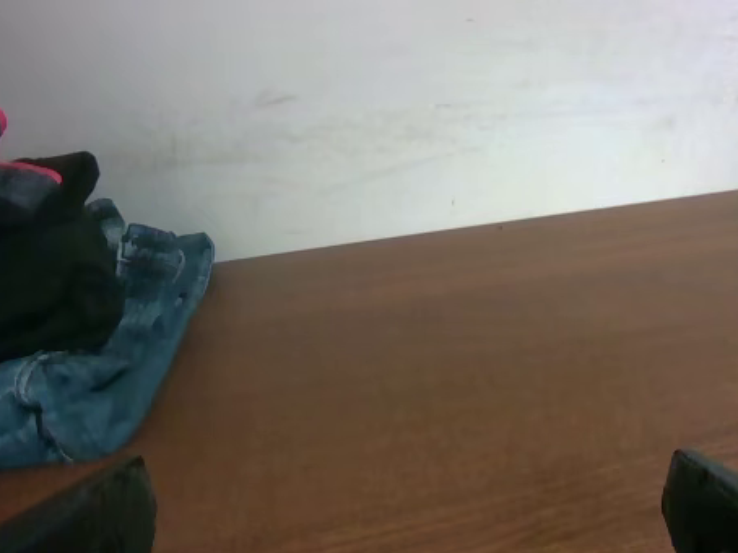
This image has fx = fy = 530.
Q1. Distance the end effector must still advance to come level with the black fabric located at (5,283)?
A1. 9.6 inches

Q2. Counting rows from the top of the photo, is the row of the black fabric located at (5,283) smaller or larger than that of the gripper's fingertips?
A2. smaller

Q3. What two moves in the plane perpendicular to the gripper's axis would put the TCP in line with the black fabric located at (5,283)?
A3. 10.7 inches to the left, 2.9 inches down

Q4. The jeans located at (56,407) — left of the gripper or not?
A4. yep

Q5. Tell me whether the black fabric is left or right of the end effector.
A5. left

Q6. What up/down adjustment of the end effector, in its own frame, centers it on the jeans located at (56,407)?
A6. 5.4 inches down

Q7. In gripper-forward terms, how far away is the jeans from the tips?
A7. 7.7 inches

